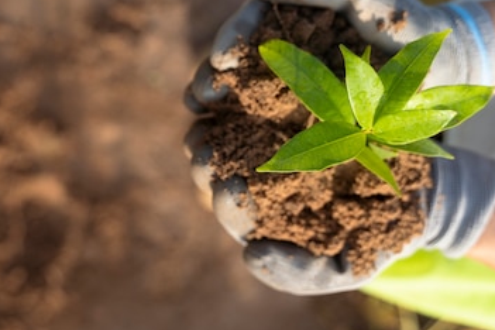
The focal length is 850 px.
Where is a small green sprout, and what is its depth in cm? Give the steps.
Position in the image: (370, 109)
Endpoints: (257, 168), (488, 98)
Size in the image = √((488 − 257)² + (168 − 98)²) = 241 px
Physical size ≈ 14.0 cm
Depth = focal length × physical size / size in the image = 850 × 14.0 / 241 = 49.4 cm
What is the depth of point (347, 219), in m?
0.577
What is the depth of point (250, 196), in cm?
57.2
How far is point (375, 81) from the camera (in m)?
0.484
